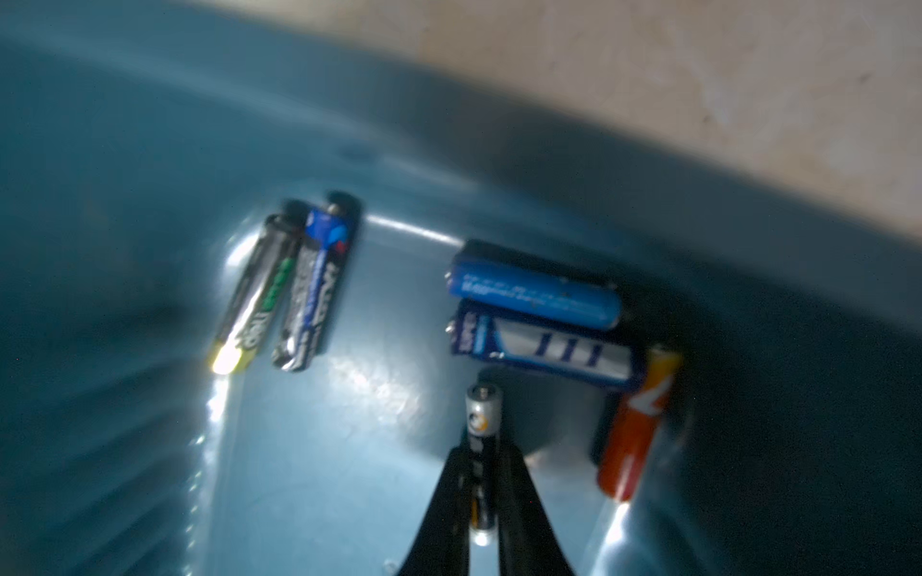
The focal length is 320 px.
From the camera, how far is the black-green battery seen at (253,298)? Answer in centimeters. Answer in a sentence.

Seen from the camera, the black-green battery seen at (253,298) lies at a depth of 8.2 centimeters.

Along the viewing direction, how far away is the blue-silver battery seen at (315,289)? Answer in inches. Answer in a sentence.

The camera sees the blue-silver battery seen at (315,289) at a depth of 3.3 inches.

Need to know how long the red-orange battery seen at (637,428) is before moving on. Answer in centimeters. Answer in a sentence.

In the real world, the longest dimension of the red-orange battery seen at (637,428) is about 4.4 centimeters.

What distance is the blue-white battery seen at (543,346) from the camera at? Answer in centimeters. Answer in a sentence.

The depth of the blue-white battery seen at (543,346) is 7.8 centimeters.

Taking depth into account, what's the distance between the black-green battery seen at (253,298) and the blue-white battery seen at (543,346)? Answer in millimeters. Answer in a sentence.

From the black-green battery seen at (253,298) to the blue-white battery seen at (543,346) it is 74 millimeters.

